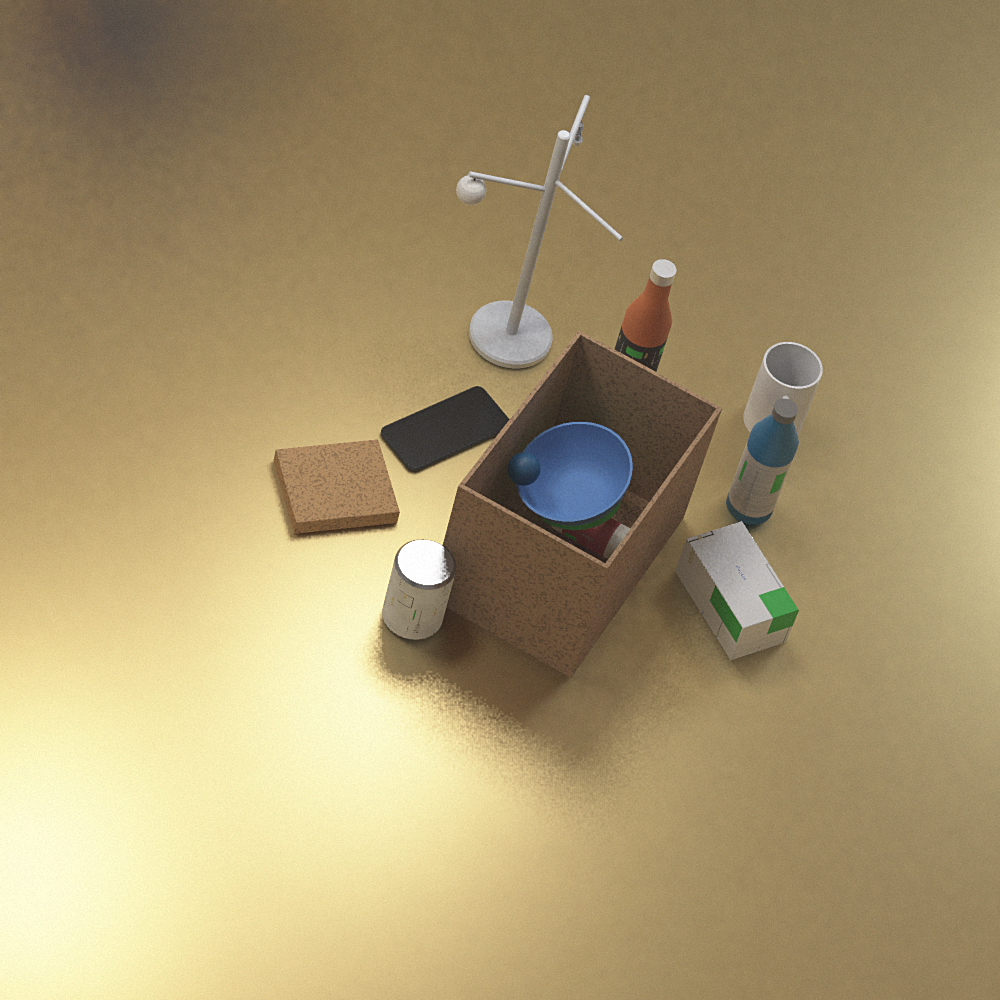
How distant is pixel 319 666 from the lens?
3982 mm

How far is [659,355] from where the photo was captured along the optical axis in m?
4.258

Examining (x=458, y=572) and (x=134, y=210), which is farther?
(x=134, y=210)

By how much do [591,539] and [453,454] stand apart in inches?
8.56

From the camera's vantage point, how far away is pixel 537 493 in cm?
405.8

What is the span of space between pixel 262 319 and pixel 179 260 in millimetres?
140

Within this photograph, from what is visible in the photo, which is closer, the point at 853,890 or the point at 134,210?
the point at 853,890

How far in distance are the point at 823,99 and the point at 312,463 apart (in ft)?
3.423

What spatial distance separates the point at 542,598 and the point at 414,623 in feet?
0.522

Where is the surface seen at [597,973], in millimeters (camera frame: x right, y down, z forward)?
(110, 533, 3789)

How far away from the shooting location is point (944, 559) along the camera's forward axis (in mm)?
4251

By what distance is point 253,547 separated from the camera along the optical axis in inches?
160.39

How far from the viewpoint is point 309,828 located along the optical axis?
384.1 cm

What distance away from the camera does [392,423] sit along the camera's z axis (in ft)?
13.848

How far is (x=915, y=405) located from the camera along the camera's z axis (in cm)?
440.4

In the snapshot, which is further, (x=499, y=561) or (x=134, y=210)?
(x=134, y=210)

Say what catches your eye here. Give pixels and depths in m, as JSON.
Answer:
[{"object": "mug", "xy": [784, 381], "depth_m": 4.335}, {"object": "ball", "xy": [471, 190], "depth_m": 4.088}]

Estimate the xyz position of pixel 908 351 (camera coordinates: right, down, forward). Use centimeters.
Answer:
(54.2, -19.7, 446.1)
